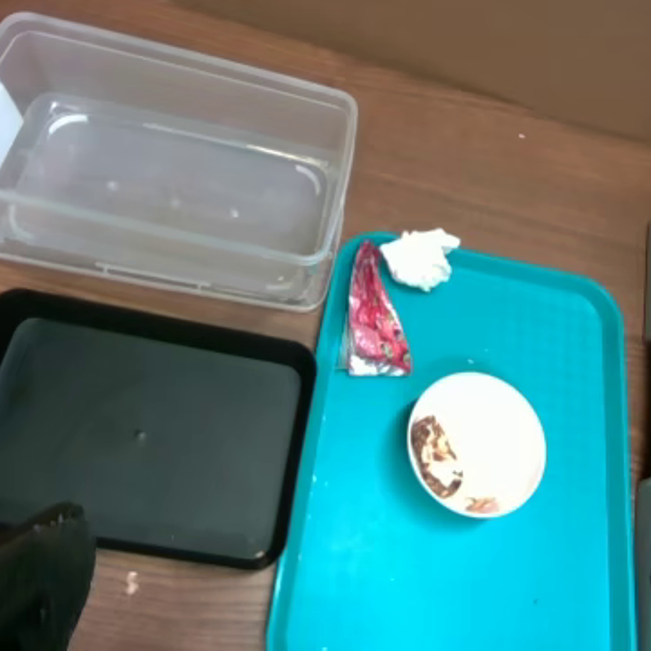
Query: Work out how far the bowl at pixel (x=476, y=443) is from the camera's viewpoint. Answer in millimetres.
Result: Around 517 mm
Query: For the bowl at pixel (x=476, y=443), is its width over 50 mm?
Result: Yes
